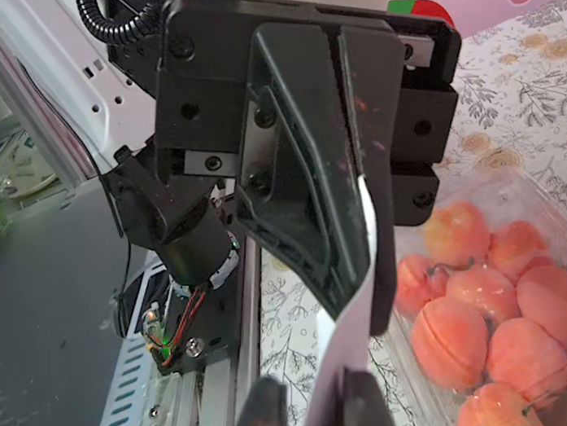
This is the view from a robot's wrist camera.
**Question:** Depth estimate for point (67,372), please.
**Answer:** Point (67,372) sits about 54.3 cm away.

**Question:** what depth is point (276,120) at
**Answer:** Close to 15.5 cm.

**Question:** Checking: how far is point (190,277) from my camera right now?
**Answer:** It's roughly 50.8 cm from the lens.

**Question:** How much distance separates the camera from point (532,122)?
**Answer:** The camera is 50.8 cm from point (532,122).

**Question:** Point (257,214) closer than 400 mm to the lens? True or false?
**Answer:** true

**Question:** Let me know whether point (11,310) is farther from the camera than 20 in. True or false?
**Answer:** true

